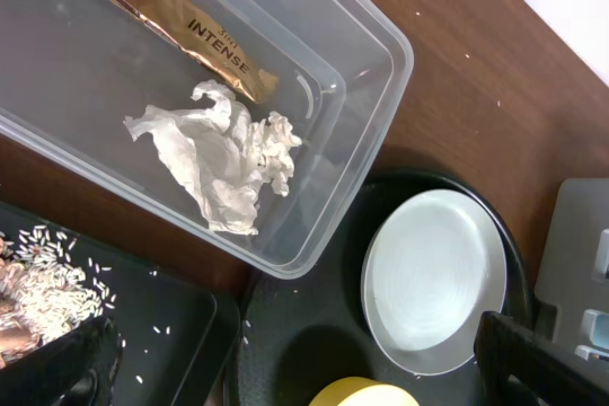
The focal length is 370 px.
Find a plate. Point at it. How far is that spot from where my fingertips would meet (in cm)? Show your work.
Where the fingertips would meet: pixel (297, 333), depth ≈ 9.5 cm
Plate: pixel (433, 266), depth ≈ 38.9 cm
Forward = object depth − fingertip depth = 38.9 − 9.5 = 29.4 cm
Right of the fingertips ≈ 14.2 cm
Down from the fingertips ≈ 3.3 cm
Total distance = √(forward² + right² + down²) = √(29.4² + 14.2² + 3.3²) = 32.8 cm
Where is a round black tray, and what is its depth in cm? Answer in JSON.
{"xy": [308, 347], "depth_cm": 33.1}
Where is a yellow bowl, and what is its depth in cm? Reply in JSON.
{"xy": [365, 389], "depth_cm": 30.1}
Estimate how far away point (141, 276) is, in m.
0.273
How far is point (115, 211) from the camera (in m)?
0.270
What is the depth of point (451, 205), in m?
0.391
